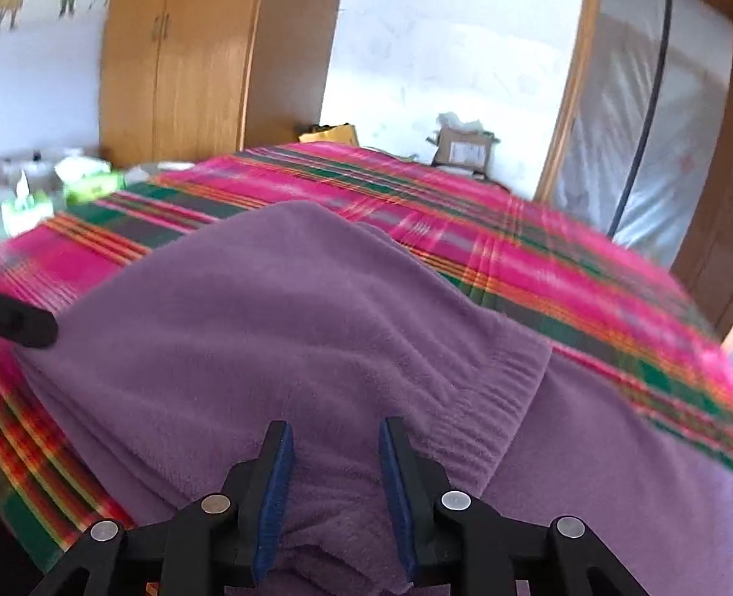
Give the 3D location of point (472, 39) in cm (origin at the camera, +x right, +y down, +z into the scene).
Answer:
(42.3, -100.8, 117.7)

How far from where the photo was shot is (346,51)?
136.0 cm

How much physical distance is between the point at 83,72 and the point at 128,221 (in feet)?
4.95

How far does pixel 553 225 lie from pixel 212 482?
1.918 ft

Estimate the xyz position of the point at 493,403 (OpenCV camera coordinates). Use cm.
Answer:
(5.0, 4.0, 13.7)

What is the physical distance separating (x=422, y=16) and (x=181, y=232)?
1.46 m

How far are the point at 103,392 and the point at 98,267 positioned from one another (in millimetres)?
155

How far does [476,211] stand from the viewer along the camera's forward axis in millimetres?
483

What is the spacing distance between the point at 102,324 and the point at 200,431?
8.2 cm

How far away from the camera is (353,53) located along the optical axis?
53.31 inches

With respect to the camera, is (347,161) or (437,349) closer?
(437,349)

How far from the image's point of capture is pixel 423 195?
0.49 m

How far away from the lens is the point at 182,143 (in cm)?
114.8

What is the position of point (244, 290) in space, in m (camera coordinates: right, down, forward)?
(-0.054, -0.004, 0.163)

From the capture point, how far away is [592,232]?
0.60 m

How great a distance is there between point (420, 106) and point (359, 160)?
0.96 metres

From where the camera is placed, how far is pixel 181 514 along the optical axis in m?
0.06

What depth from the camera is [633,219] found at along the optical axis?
1.46 meters

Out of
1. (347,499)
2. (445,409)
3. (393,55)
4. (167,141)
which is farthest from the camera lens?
(393,55)

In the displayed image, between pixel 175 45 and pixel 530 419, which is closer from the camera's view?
pixel 530 419

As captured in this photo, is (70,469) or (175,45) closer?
(70,469)

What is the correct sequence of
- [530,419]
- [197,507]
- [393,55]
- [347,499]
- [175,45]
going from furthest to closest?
[393,55] → [175,45] → [530,419] → [347,499] → [197,507]

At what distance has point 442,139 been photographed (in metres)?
1.29
